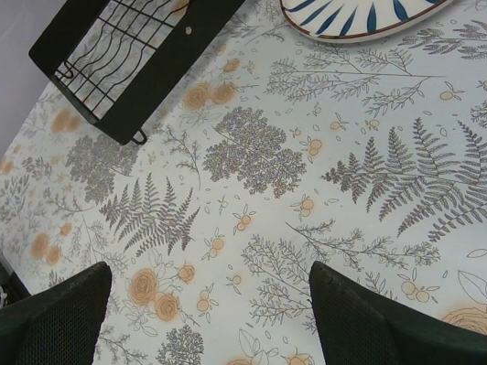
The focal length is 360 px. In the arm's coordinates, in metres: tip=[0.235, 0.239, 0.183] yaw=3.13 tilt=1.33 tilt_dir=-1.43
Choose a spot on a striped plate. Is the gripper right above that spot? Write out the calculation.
Striped plate: at (330, 20)
Spot straight below the gripper: (321, 322)
Gap right in the picture: about 0.051 m
Gap up in the picture: about 0.292 m
Picture right, in the arm's axes = (cos(yaw), sin(yaw)) = (cos(3.13), sin(3.13)) = (-1.000, 0.012)
Picture up, in the arm's axes = (-sin(yaw), cos(yaw)) = (-0.012, -1.000)
Move = gap right * picture right + gap up * picture up = 0.051 * (-1.000, 0.012) + 0.292 * (-0.012, -1.000) = (-0.055, -0.291) m
Goal = tip + move = (0.235, 0.239) + (-0.055, -0.291) = (0.180, -0.052) m
Distance to move = sqrt((-0.055)^2 + (-0.291)^2) = 0.296 m
Lined up (within 0.02 m)? 0.296 >= 0.02, so no
